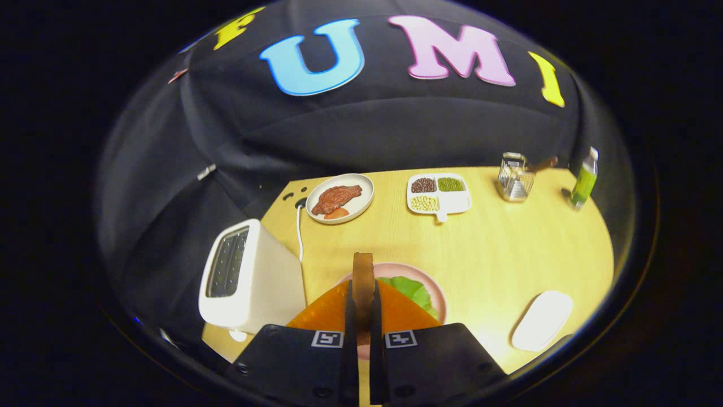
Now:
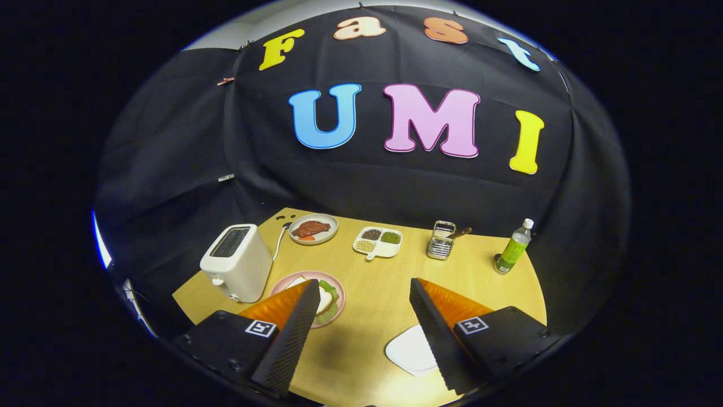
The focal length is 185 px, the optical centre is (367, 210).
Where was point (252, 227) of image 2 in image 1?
[252, 225]
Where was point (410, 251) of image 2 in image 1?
[482, 197]
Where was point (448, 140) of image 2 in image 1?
[482, 67]
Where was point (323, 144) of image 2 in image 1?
[322, 86]
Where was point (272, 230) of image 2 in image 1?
[283, 216]
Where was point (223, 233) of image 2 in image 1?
[214, 248]
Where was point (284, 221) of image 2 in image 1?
[295, 200]
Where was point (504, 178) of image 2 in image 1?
[544, 108]
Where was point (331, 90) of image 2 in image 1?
[316, 30]
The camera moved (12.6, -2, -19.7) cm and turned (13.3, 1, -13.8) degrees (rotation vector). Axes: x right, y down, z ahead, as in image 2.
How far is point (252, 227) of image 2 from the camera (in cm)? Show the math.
Same point in image 1: (252, 225)
Lens distortion: too large to triangulate
Estimated depth ≈ 45.4 cm
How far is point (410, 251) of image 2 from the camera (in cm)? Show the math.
Same point in image 1: (482, 197)
Lens distortion: too large to triangulate
Estimated depth ≈ 59.2 cm
